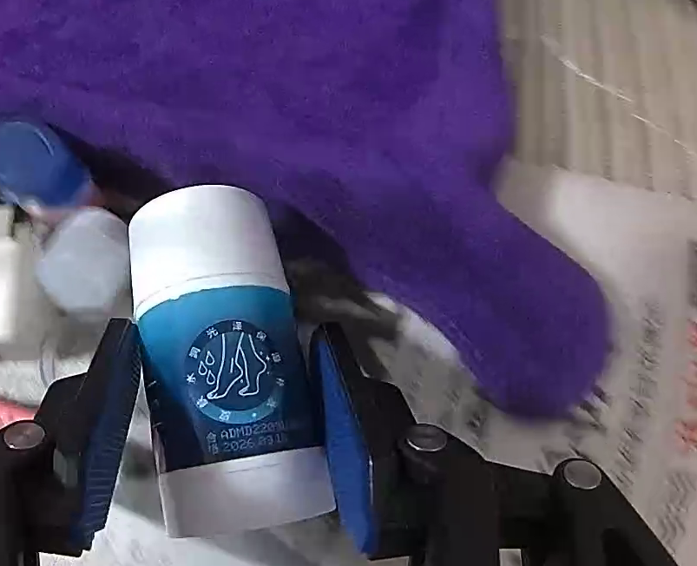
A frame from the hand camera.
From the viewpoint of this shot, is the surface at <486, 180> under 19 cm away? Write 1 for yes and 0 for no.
1

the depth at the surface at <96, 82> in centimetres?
16.0 cm

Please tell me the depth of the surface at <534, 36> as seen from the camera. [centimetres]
17.2 cm

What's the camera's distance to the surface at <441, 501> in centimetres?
7.2 cm

